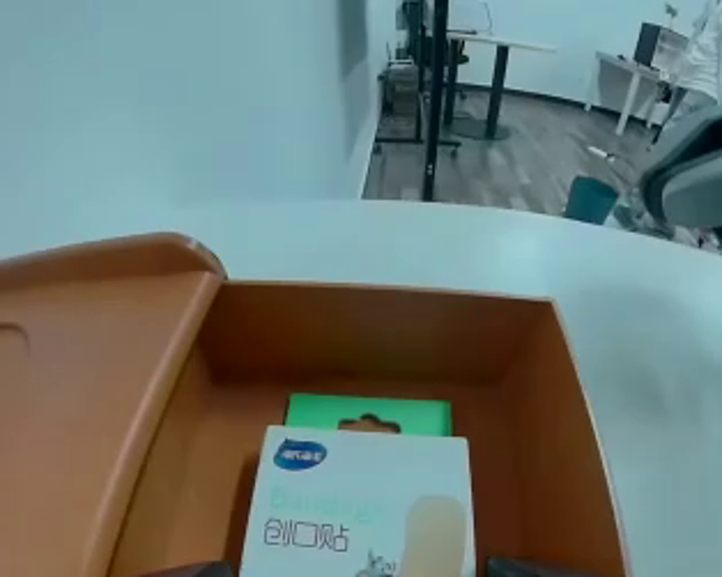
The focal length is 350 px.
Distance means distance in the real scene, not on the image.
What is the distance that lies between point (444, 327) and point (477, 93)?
13.777ft

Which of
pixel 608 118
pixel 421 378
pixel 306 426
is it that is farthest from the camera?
pixel 608 118

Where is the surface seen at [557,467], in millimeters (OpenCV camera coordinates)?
(71, 60, 102)

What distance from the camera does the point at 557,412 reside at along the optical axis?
0.111m

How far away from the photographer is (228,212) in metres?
0.303

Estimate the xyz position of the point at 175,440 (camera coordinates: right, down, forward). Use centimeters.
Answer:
(-7.8, 5.9, 12.4)

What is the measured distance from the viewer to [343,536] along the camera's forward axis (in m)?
0.090

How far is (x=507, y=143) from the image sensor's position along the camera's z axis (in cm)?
264.0

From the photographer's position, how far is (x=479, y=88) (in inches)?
139.85

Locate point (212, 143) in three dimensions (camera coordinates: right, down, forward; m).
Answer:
(-0.190, -0.197, 0.449)

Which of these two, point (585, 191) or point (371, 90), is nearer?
point (585, 191)

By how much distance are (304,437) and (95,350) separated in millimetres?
82

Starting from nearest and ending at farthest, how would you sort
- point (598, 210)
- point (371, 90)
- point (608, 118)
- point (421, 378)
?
point (421, 378)
point (598, 210)
point (371, 90)
point (608, 118)

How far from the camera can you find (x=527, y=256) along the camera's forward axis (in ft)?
0.831

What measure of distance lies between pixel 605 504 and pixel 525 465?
1.86 inches

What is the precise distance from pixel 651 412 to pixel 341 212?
0.856ft

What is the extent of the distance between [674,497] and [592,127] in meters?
4.059

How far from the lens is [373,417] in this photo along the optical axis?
13.4 centimetres

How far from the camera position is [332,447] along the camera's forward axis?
0.113 metres

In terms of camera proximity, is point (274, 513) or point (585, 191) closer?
point (274, 513)

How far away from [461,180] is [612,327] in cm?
211.2

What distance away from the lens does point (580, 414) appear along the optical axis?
9.9cm

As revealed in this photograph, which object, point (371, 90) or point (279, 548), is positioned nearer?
point (279, 548)
